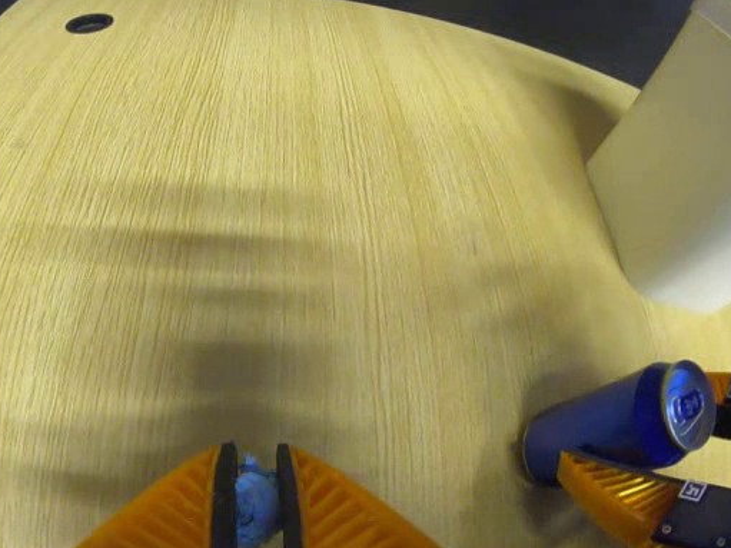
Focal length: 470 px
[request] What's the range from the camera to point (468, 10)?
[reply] around 0.503 meters
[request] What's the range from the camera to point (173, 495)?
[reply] around 0.096 meters
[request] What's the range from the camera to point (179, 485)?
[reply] around 0.101 meters
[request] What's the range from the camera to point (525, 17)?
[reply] around 0.511 meters
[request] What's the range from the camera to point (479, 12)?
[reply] around 0.507 meters
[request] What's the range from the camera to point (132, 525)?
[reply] around 0.080 meters
